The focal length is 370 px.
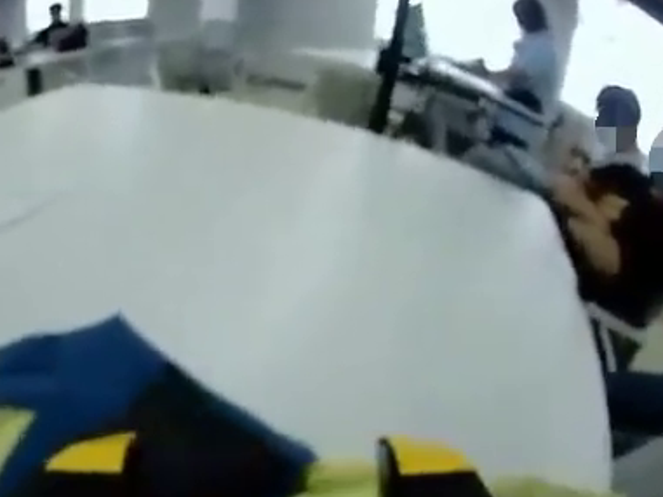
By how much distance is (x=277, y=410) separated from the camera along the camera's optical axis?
0.186 meters

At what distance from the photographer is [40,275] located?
22.2 cm

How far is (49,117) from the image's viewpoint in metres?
0.540

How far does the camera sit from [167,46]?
2.664 meters

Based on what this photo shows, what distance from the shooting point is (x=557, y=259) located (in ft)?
1.358

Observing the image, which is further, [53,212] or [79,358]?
[53,212]

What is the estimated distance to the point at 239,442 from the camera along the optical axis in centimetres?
15.0

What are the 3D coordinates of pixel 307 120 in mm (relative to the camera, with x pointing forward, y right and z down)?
(645, -37, -232)

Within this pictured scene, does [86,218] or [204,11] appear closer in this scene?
[86,218]

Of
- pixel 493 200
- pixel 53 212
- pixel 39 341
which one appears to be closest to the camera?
pixel 39 341

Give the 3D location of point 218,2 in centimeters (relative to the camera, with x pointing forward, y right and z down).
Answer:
(341.8, -110.9, -286.2)

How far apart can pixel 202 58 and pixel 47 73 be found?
138.9 centimetres

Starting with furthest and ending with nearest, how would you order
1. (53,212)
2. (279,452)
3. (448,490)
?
(53,212)
(279,452)
(448,490)

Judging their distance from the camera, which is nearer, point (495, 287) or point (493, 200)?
point (495, 287)

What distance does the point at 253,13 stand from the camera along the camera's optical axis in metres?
4.025

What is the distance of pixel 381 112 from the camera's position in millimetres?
827

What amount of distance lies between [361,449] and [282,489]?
5.4 cm

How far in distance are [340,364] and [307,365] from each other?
2.1cm

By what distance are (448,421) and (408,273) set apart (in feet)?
0.463

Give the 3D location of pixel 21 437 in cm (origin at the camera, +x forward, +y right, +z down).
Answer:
(12.0, -15.4, 9.5)

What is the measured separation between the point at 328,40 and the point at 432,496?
4.814 meters

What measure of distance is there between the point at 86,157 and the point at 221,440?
430 mm

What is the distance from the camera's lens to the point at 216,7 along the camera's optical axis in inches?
135.10
